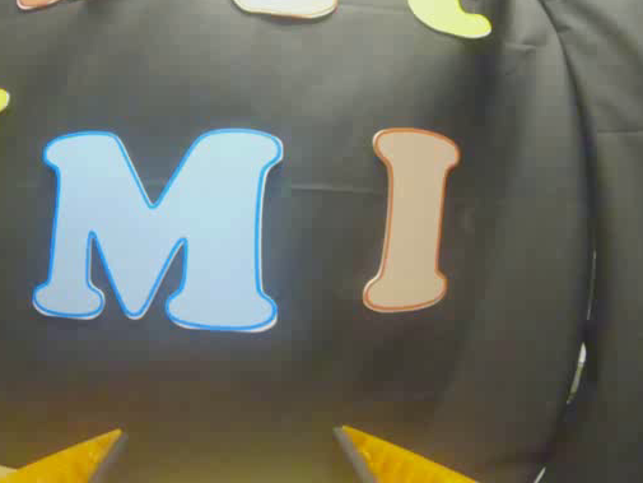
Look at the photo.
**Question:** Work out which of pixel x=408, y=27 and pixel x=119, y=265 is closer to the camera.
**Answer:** Pixel x=119, y=265

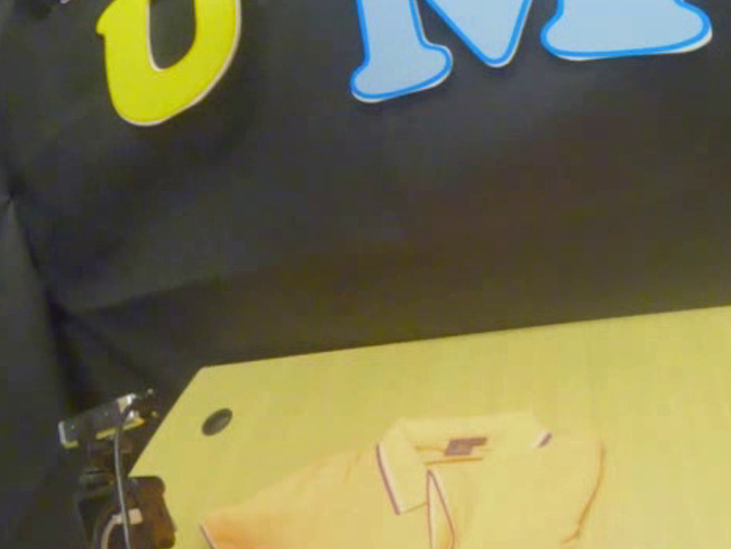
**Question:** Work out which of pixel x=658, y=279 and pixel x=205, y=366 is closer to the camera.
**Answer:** Pixel x=658, y=279

